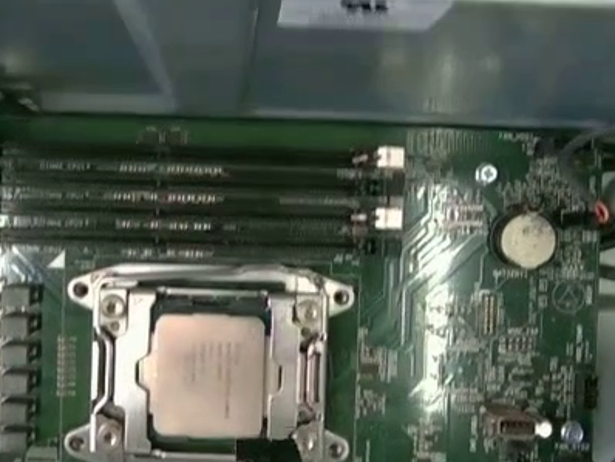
From this vantage point, how far off is the green motherboard at pixel 436,357?
[A] 11.4 cm
[B] 23.2 cm
[C] 47.5 cm
[D] 97.3 cm
B
I want to know how far the cpu at pixel 209,371 is from the camera.
[A] 21.2 cm
[B] 32.6 cm
A
Find the distance between the spot at pixel 112,382 and the camera.
[A] 21.1 cm
[B] 32.7 cm
A
Range to the spot at pixel 173,436?
[A] 33.6 cm
[B] 21.5 cm
B
I want to know how far the spot at pixel 379,122 is from the camera.
[A] 39.3 cm
[B] 12.2 cm
[C] 21.9 cm
C
